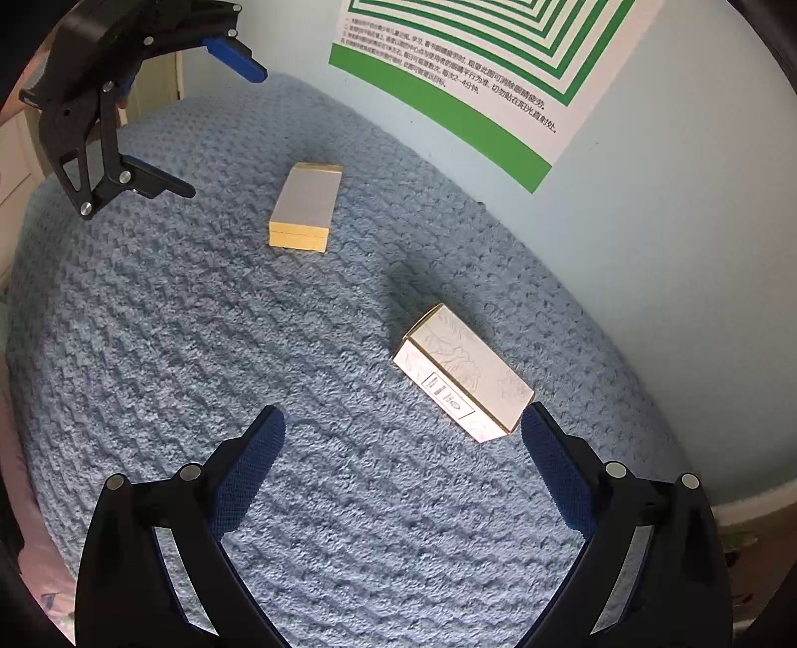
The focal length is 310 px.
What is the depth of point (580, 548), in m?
0.216
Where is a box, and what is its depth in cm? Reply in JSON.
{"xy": [441, 354], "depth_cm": 22.8}
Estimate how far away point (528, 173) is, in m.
0.339
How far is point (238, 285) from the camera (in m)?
0.259
